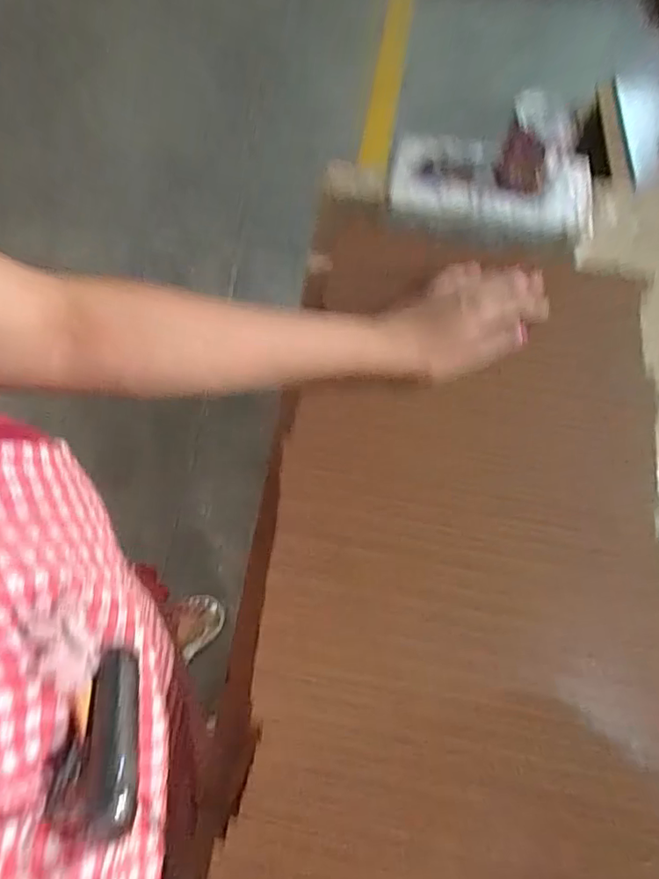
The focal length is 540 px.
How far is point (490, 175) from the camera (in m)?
0.541
